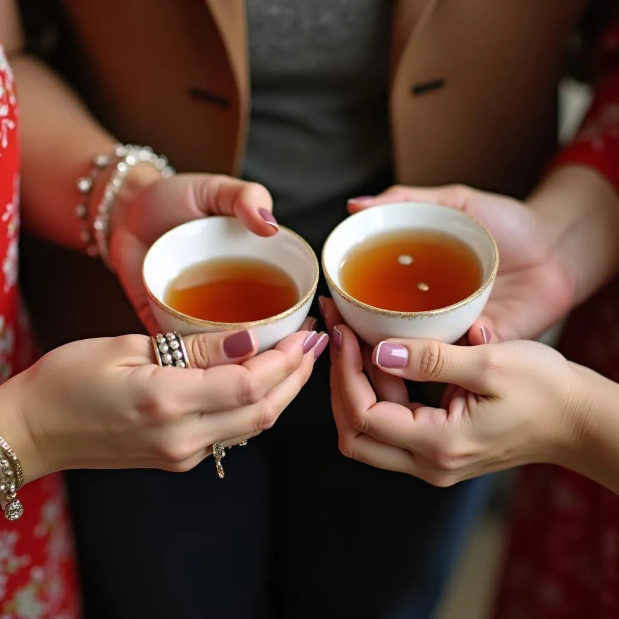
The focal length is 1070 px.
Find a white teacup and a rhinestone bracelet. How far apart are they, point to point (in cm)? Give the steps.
White teacup: pixel (409, 320), depth ≈ 46.6 cm
Rhinestone bracelet: pixel (116, 186), depth ≈ 56.8 cm
Difference across the image ≈ 16.2 cm
Depth difference = 56.8 − 46.6 = 10.2 cm
Total distance = √(difference across the image² + depth difference²) = √(16.2² + 10.2²) = 19.1 cm
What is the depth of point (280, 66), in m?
0.569
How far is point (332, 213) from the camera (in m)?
0.615
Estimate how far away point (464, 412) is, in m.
0.484
